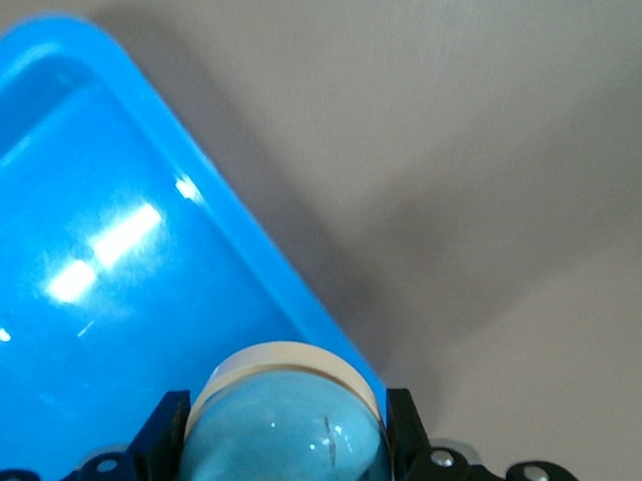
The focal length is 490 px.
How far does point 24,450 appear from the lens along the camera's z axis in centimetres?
27.2

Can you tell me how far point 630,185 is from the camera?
0.220 metres

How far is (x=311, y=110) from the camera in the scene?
0.223 m

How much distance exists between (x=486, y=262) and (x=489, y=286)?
12 millimetres

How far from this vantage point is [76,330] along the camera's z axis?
255mm

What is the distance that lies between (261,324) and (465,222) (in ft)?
0.367

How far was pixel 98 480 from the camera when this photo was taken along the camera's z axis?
4.20 inches

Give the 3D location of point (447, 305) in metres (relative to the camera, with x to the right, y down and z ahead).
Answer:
(0.062, 0.032, 0.241)

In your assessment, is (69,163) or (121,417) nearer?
(69,163)

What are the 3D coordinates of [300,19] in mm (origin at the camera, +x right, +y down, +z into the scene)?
(-9, -98, 213)

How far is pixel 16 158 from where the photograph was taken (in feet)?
0.770

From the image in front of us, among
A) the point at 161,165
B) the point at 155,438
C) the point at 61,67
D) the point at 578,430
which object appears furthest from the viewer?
the point at 578,430

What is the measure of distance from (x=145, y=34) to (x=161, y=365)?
0.165 meters

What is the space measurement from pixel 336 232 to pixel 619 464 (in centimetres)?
19.3

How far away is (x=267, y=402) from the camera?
125 millimetres

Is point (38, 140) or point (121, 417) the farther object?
point (121, 417)

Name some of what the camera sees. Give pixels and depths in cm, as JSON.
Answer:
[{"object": "blue bell", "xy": [283, 437], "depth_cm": 12.0}]

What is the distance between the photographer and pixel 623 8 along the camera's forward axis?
0.203 metres
